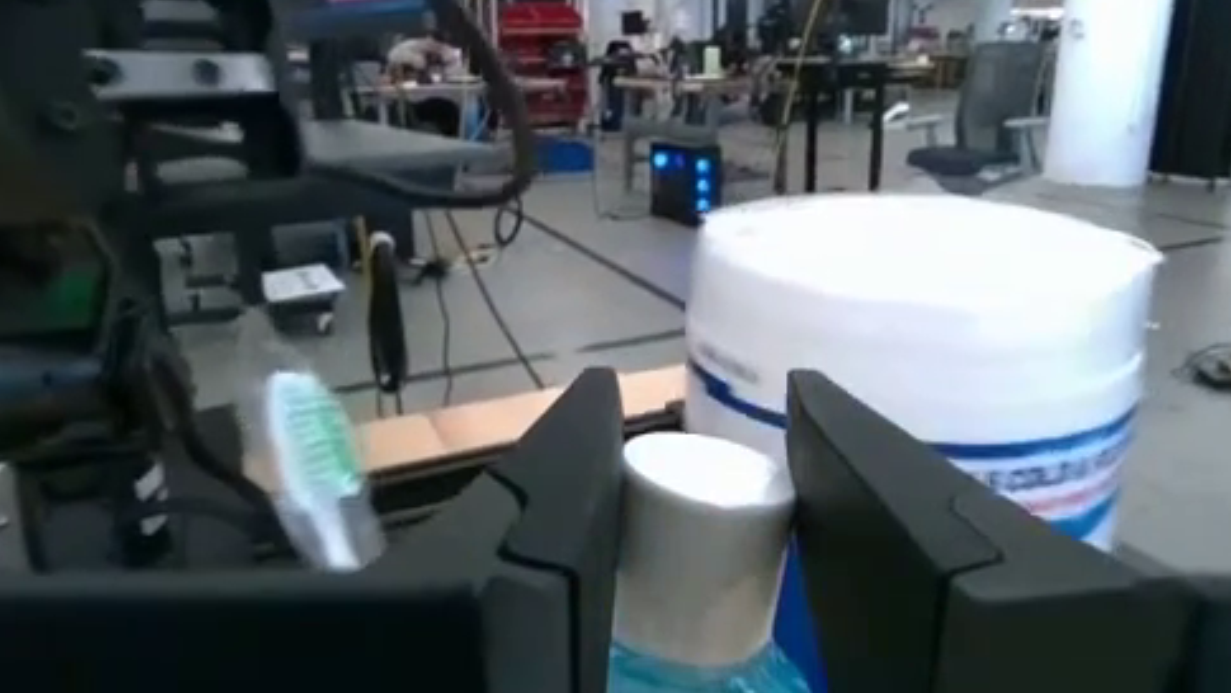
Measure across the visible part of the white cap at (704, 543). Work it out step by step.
Actual span ~ 2.6 cm
Opposite edges: (697, 663), (711, 438)
Span in pixels = sqrt((711 - 697)**2 + (663 - 438)**2) = 225 px
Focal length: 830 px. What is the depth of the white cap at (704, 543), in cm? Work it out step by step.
Distance = focal length * actual span / span in pixels = 830 * 2.6 / 225 = 9.6 cm
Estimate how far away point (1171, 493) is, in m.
2.134
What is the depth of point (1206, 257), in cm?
425.9
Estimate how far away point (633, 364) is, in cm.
297.4
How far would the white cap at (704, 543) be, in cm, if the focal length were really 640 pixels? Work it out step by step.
Distance = focal length * actual span / span in pixels = 640 * 2.6 / 225 = 7.4 cm
